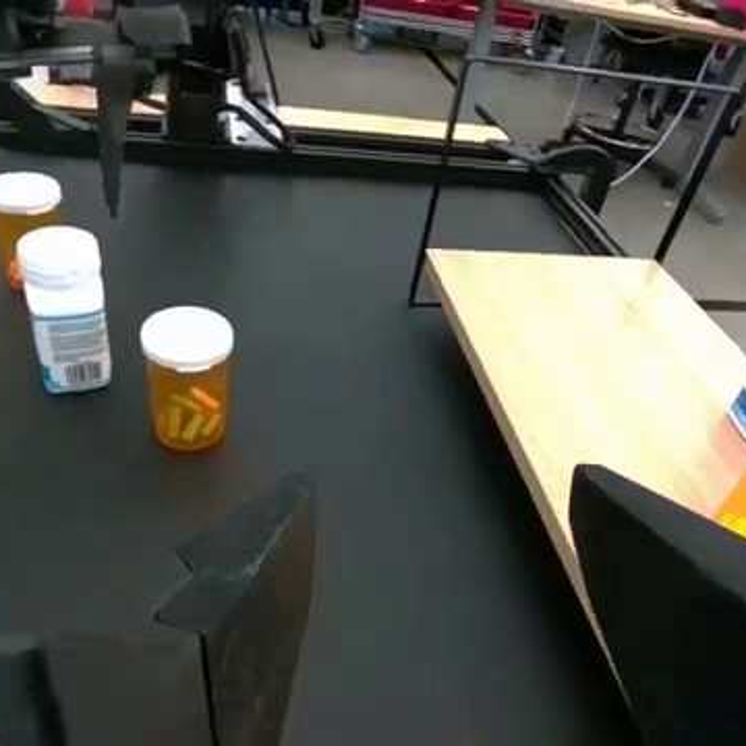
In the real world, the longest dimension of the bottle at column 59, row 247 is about 90 mm.
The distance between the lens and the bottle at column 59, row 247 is 344 mm.
